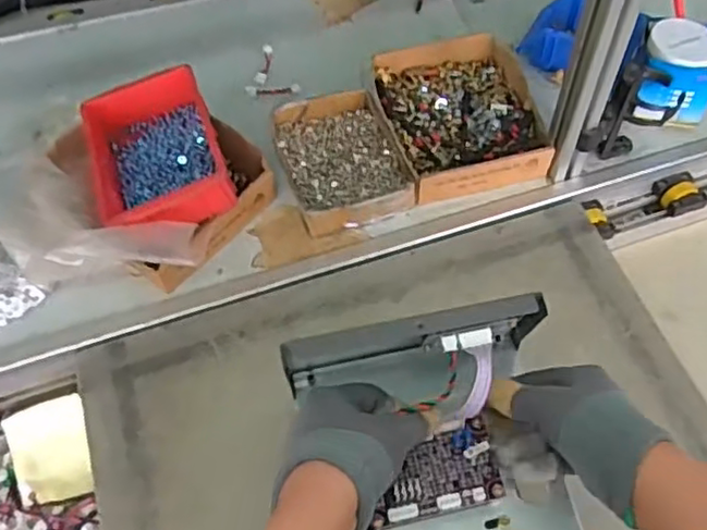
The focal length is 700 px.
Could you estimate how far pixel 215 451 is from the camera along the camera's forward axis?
0.697 meters

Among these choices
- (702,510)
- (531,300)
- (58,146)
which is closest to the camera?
(702,510)

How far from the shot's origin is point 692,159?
2.982 ft

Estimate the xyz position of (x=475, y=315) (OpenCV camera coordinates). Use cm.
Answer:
(8.4, 3.4, 47.1)

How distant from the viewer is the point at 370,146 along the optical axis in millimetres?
882

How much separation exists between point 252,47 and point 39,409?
0.554 m

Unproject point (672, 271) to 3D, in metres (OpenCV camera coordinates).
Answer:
(0.414, 0.009, 0.870)

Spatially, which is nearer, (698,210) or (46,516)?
(46,516)

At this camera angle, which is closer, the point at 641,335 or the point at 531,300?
the point at 531,300

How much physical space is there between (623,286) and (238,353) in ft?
1.444

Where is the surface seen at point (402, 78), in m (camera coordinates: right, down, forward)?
(0.067, -0.251, 0.934)

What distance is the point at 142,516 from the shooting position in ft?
2.191

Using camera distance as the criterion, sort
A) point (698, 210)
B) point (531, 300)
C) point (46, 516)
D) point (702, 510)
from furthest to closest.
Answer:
point (698, 210), point (46, 516), point (531, 300), point (702, 510)

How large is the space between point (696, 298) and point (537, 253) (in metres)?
0.238

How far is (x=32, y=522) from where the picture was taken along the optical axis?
738 millimetres

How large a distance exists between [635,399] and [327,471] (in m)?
0.456

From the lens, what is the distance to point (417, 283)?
2.586 ft

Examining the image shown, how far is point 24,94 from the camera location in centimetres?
95.1

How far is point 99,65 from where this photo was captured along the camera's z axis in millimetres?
986

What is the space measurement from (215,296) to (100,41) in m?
0.453

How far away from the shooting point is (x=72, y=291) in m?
0.796

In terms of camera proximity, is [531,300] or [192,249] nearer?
[531,300]

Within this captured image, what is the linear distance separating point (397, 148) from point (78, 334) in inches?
16.41
